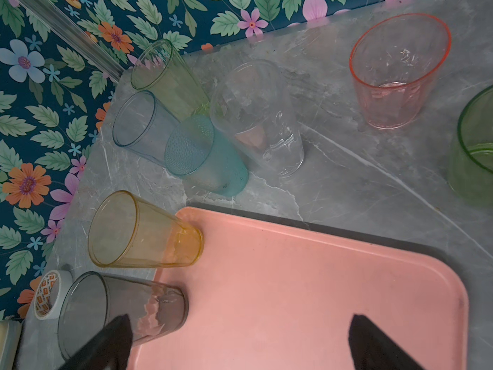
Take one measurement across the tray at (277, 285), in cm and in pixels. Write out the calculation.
Actual size ≈ 31.2 cm
Opposite edges: (189, 309), (467, 314)
Apparent size = √((467 − 189)² + (314 − 309)²) = 278 px
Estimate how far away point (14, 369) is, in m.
0.506
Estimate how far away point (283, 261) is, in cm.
30.9
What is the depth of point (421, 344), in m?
0.224
